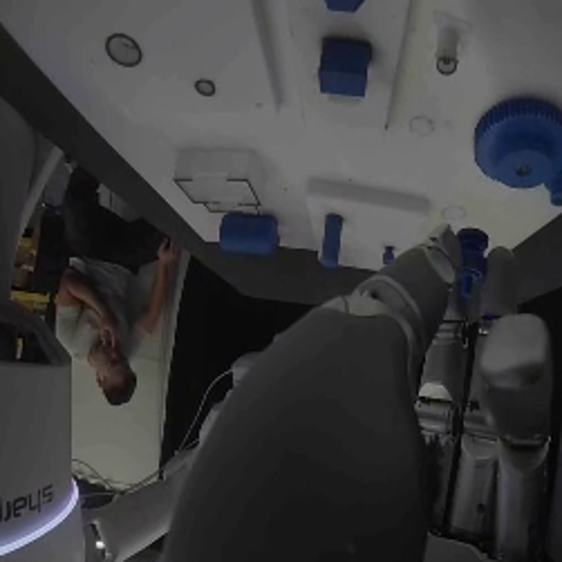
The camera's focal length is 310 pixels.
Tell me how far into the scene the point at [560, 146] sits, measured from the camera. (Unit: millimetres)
approximately 124 mm
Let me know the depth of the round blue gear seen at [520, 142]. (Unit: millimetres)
approximately 134 mm
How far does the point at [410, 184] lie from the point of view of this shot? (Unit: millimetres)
approximately 236 mm
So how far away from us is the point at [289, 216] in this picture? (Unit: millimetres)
approximately 338 mm
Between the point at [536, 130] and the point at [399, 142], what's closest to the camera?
the point at [536, 130]
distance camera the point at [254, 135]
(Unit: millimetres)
approximately 230 mm
